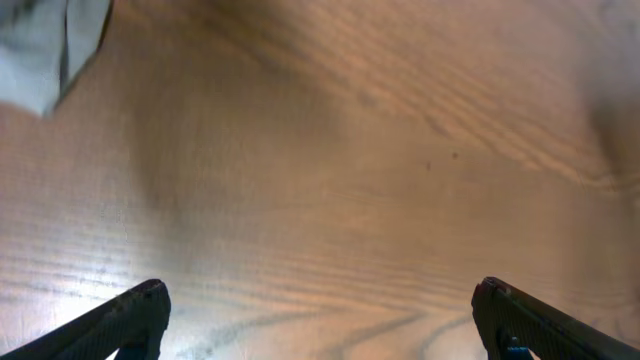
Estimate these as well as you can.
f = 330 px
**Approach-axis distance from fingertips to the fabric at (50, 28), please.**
The fabric at (50, 28) is 0.116 m ahead.

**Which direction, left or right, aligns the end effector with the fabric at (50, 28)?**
Going by the photo, left.

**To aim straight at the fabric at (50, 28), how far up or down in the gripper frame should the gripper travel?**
Nudge it 0.069 m up.

